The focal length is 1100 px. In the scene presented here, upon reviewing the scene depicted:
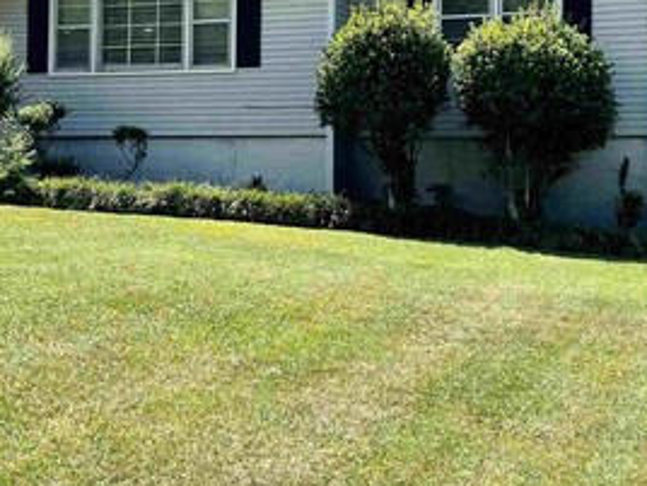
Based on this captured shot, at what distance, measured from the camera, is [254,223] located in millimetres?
12860

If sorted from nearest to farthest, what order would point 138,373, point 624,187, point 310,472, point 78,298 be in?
point 310,472, point 138,373, point 78,298, point 624,187

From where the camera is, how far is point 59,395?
470 centimetres

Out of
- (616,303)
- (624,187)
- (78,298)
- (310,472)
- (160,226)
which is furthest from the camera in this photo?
(624,187)

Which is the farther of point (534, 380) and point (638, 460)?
point (534, 380)

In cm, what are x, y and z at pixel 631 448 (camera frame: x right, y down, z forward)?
(128, 85, 469)

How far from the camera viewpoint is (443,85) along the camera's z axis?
13.4 m

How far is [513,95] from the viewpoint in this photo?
1265cm

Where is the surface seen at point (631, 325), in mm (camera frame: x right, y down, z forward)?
(1992, 522, 7234)

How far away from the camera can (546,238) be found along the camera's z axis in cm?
1254

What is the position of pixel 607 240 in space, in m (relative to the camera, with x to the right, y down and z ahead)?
(3.22, -0.04, 12.58)

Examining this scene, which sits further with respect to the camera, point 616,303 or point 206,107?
point 206,107

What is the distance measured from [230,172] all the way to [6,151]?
315cm

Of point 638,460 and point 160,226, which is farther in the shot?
point 160,226

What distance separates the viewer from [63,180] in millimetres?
13778

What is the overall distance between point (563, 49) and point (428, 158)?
294 centimetres

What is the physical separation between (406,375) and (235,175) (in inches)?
394

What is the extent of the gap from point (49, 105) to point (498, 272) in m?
8.02

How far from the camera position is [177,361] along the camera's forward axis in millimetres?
5365

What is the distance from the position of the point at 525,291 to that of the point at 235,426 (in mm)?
4203

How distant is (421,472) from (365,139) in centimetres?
968

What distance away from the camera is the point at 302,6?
48.7 feet

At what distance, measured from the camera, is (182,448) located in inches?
169
